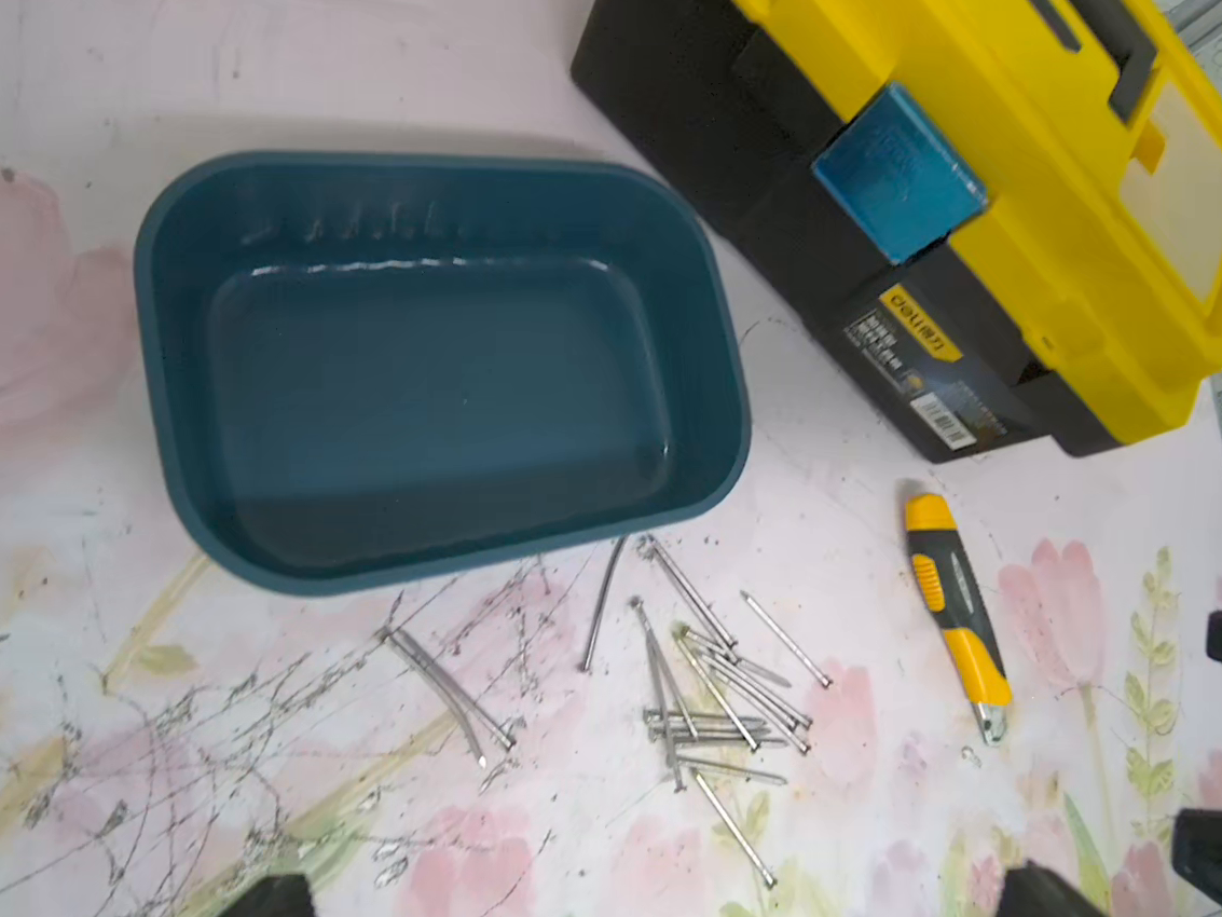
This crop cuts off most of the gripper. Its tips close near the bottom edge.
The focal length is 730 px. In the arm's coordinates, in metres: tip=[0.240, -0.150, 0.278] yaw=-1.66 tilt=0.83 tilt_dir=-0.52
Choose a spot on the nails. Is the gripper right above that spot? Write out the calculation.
Nails: at (711, 700)
Spot straight below the gripper: (416, 773)
Gap right in the picture ≈ 0.151 m
Gap up in the picture ≈ 0.030 m
Picture right, in the arm's axes = (cos(yaw), sin(yaw)) = (cos(-1.66), sin(-1.66)) = (-0.089, -0.996)
Picture up, in the arm's axes = (-sin(yaw), cos(yaw)) = (0.996, -0.089)
Move = gap right * picture right + gap up * picture up = 0.151 * (-0.089, -0.996) + 0.030 * (0.996, -0.089) = (0.016, -0.153) m
Target = tip + move = (0.240, -0.150) + (0.016, -0.153) = (0.256, -0.303) m
Distance to move = sqrt(0.016^2 + (-0.153)^2) = 0.154 m
Lined up (within 0.02 m)? 0.154 >= 0.02, so no
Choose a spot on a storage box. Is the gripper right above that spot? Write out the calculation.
Storage box: at (439, 199)
Spot straight below the gripper: (416, 773)
Gap right in the picture ≈ -0.015 m, after correcting for the viewing angle (in raw pixels, the point is right of the landing spot)
Gap up in the picture ≈ 0.236 m
Picture right, in the arm's axes = (cos(yaw), sin(yaw)) = (cos(-1.66), sin(-1.66)) = (-0.089, -0.996)
Picture up, in the arm's axes = (-sin(yaw), cos(yaw)) = (0.996, -0.089)
Move = gap right * picture right + gap up * picture up = -0.015 * (-0.089, -0.996) + 0.236 * (0.996, -0.089) = (0.236, -0.006) m
Target = tip + move = (0.240, -0.150) + (0.236, -0.006) = (0.476, -0.156) m
Distance to move = sqrt(0.236^2 + (-0.006)^2) = 0.236 m
Lined up (within 0.02 m)? 0.236 >= 0.02, so no
